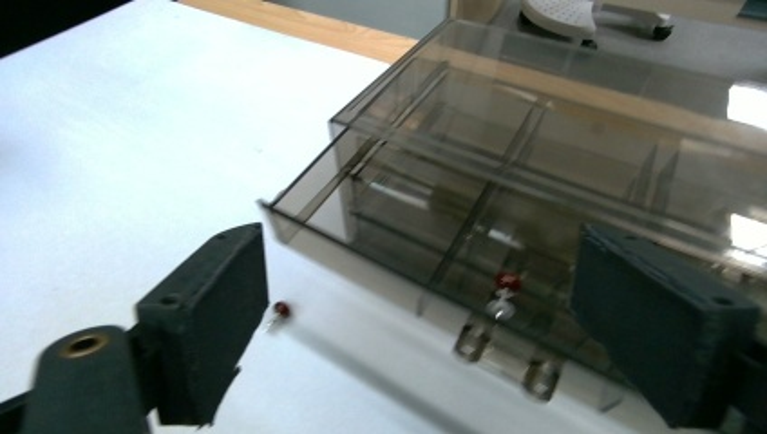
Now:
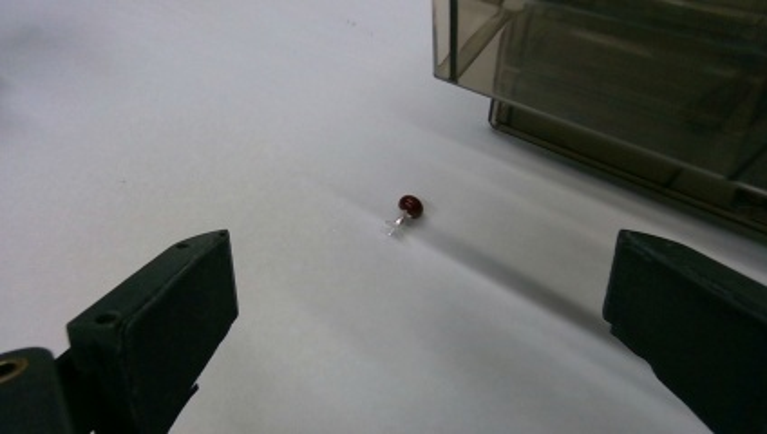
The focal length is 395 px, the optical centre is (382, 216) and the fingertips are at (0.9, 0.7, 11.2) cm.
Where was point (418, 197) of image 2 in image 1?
[286, 303]
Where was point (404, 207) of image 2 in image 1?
[277, 310]
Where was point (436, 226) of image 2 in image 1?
[302, 323]
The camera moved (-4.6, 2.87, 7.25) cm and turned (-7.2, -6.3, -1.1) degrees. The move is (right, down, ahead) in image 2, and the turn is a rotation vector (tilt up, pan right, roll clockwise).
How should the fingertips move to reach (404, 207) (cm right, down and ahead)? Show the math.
Same point in image 1: (277, 310)
Lens distortion: small
Without the rotation = (277, 310) rotated by (7.2, 6.3, 1.1) degrees = (323, 256)
Parallax in x = 323 − 404 = -81 px
Pixels from centre = 323 − 382 = -59 px
Depth = (focal length × move right − pixels from centre × move ahead) ÷ parallax = (395 × (-4.6) − (-59) × 7.25) ÷ (-81) = (-1817 − (-427.75)) ÷ (-81) = -1389.25 ÷ (-81) = 17.2 cm
Right of the camera = (x − centre x) × depth ÷ focal length = (404 − 382) × 17.2 ÷ 395 = 1.0 cm
Down from the camera = (y − centre y) × depth ÷ focal length = (207 − 216) × 17.2 ÷ 395 = -0.4 cm
Offset = (right, down, depth) − fingertips = (1.0, -0.4, 17.2) − (0.9, 0.7, 11.2) = (0.1, -1.1, 6.0) cm
Would the fingertips close on that exact spot? no
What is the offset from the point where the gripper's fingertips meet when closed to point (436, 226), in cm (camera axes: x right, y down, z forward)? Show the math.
Same point in image 1: (302, 323)
Lens distortion: small
Without the rotation = (302, 323) rotated by (7.2, 6.3, 1.1) degrees = (346, 269)
Parallax in x = 346 − 436 = -90 px
Pixels from centre = 346 − 382 = -36 px
Depth = (focal length × move right − pixels from centre × move ahead) ÷ parallax = (395 × (-4.6) − (-36) × 7.25) ÷ (-90) = (-1817 − (-261)) ÷ (-90) = -1556 ÷ (-90) = 17.3 cm
Right of the camera = (x − centre x) × depth ÷ focal length = (436 − 382) × 17.3 ÷ 395 = 2.4 cm
Down from the camera = (y − centre y) × depth ÷ focal length = (226 − 216) × 17.3 ÷ 395 = 0.4 cm
Offset = (right, down, depth) − fingertips = (2.4, 0.4, 17.3) − (0.9, 0.7, 11.2) = (1.5, -0.3, 6.1) cm
Would the fingertips close on that exact spot? no
